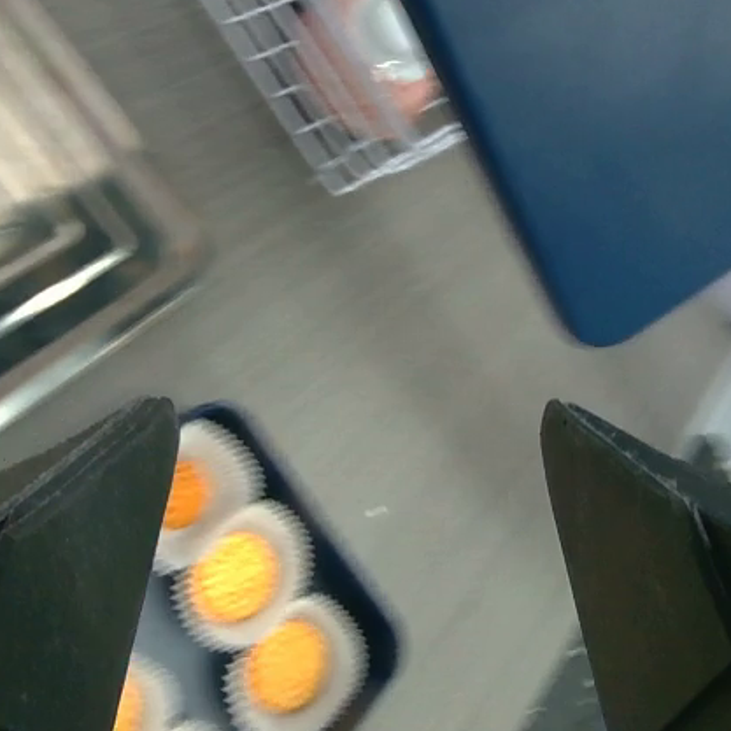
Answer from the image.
Does the dark blue dish at column 165, row 644 have to move left or right to be centred horizontally in the picture?
Answer: right
Is the orange cookie at column 286, row 663 less than 70 millimeters wide? Reply YES or NO.
Answer: YES
Horizontally in the photo, is the path from the dark blue dish at column 165, row 644 to the orange cookie at column 286, row 663 to the right or to the left?
Answer: right
